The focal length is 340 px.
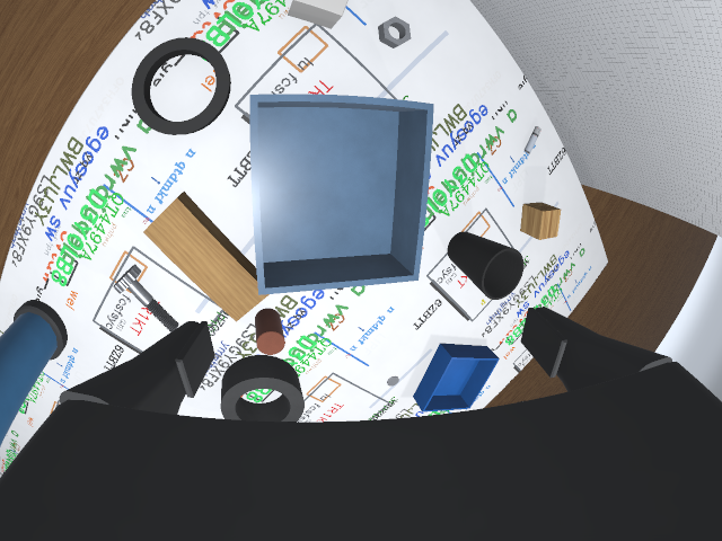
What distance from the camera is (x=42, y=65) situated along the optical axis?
1.994 feet

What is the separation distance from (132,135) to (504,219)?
0.502 m

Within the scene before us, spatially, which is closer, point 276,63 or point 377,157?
point 276,63

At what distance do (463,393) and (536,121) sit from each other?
0.492 metres

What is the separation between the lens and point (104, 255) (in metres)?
0.318

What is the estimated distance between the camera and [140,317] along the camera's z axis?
1.187 feet

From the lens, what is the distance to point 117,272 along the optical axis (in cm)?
33.1

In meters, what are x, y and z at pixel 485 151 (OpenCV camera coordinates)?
(0.172, -0.161, 0.420)

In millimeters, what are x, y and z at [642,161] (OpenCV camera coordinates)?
(604, -227, 518)

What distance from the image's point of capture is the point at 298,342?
447 mm

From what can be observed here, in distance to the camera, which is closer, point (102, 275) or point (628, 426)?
point (628, 426)

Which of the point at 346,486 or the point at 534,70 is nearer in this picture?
the point at 346,486

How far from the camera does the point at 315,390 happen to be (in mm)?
492

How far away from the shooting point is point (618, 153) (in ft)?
1.870

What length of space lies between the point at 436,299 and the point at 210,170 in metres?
0.351

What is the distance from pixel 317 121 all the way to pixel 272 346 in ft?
0.850

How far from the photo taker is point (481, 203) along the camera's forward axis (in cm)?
45.0
